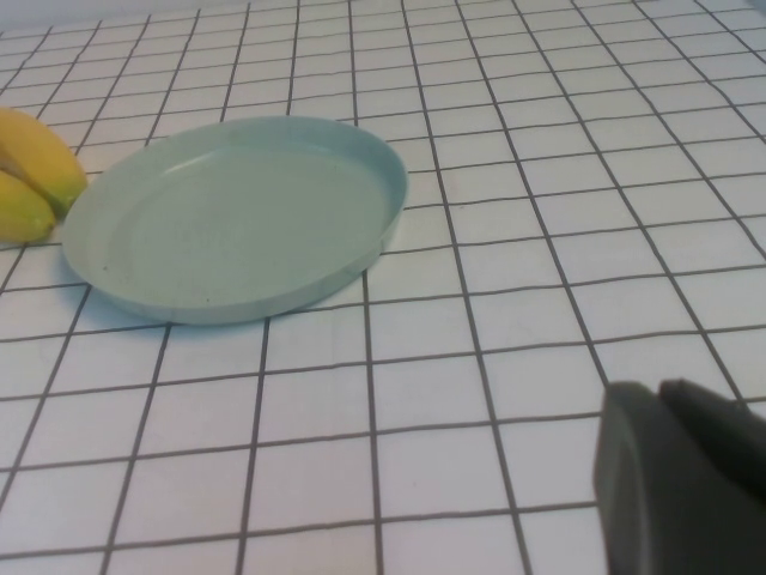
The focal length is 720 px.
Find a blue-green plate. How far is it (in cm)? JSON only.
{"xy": [241, 216], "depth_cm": 44.3}
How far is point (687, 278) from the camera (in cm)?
36.7
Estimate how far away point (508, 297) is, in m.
0.369
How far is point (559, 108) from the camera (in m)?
0.530
